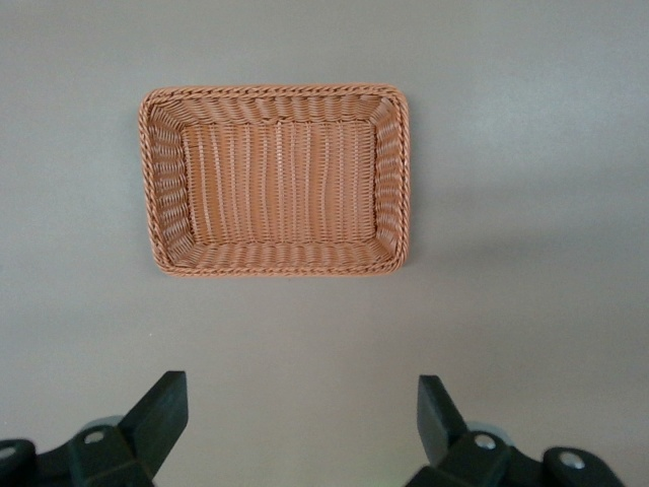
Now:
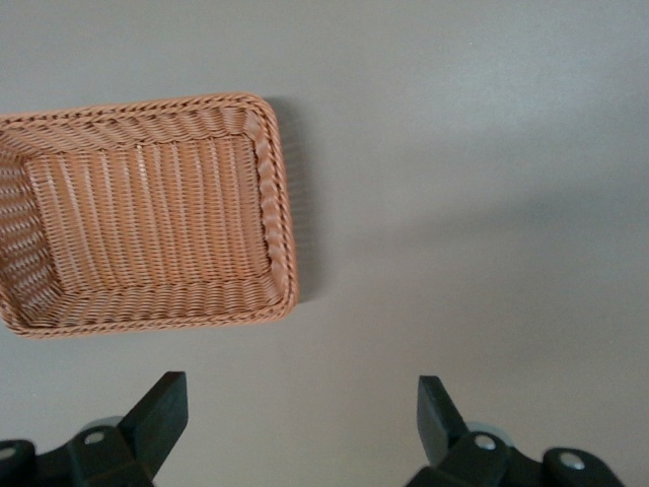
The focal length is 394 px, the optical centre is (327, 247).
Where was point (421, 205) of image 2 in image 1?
[505, 191]
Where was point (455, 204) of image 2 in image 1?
[533, 192]
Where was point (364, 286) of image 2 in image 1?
[450, 256]
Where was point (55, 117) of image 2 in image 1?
[228, 91]
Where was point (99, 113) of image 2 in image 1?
[265, 91]
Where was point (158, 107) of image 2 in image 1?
[314, 90]
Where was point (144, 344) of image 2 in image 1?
[255, 294]
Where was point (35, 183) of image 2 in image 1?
[188, 147]
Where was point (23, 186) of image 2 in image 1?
[179, 148]
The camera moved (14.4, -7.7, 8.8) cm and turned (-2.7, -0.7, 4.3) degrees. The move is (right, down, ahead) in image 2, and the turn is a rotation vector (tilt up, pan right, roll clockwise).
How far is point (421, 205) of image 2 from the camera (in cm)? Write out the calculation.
Match in image 1: (505, 191)
Lens distortion: small
Without the rotation = (505, 191) rotated by (2.7, 0.7, -4.3) degrees = (507, 158)
Parallax in x = 507 - 421 = 86 px
Pixels from centre = 507 - 327 = 180 px
Depth = (focal length × move right - pixels from centre × move ahead) / parallax = (394 × 14.4 - 180 × 8.8) / 86 = (5673.6 - 1584) / 86 = 4089.6 / 86 = 47.6 cm
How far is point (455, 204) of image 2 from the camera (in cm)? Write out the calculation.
Match in image 1: (533, 192)
Lens distortion: small
Without the rotation = (533, 192) rotated by (2.7, 0.7, -4.3) degrees = (536, 157)
Parallax in x = 536 - 455 = 81 px
Pixels from centre = 536 - 327 = 209 px
Depth = (focal length × move right - pixels from centre × move ahead) / parallax = (394 × 14.4 - 209 × 8.8) / 81 = (5673.6 - 1839.2) / 81 = 3834.4 / 81 = 47.3 cm
